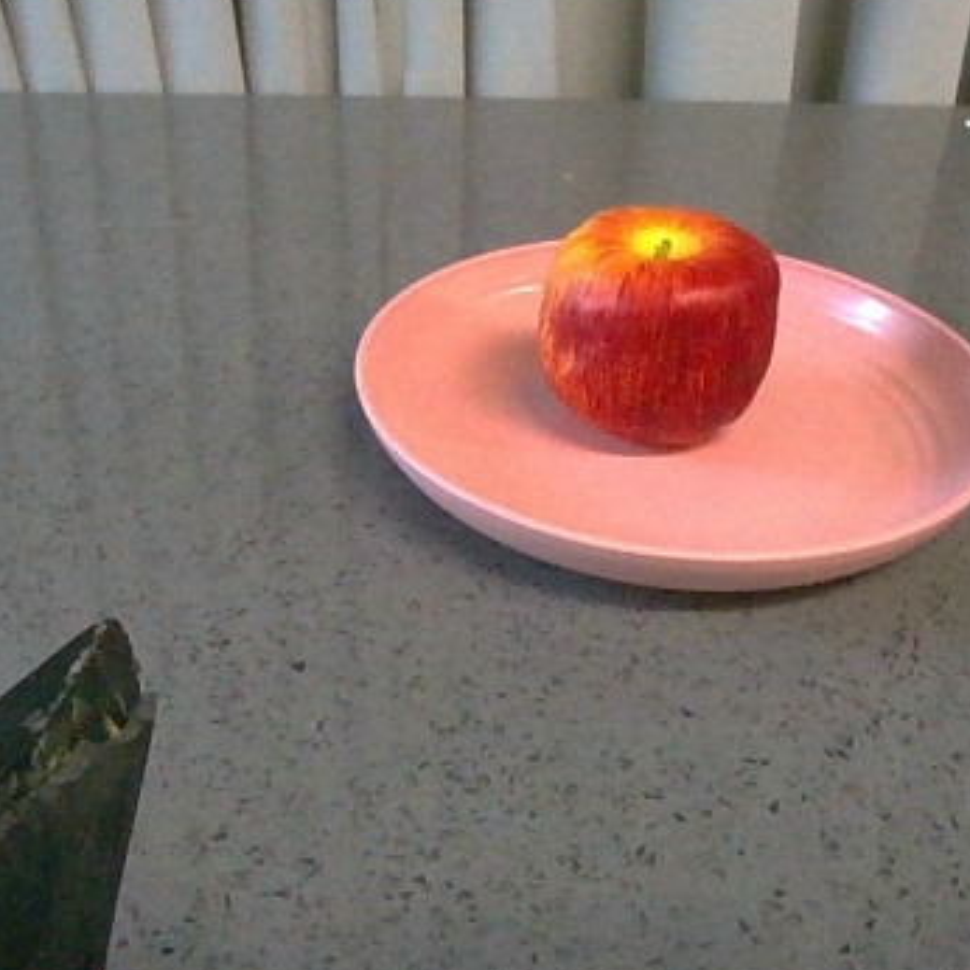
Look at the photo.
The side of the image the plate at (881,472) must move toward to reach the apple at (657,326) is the left.
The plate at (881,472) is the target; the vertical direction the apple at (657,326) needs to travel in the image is down.
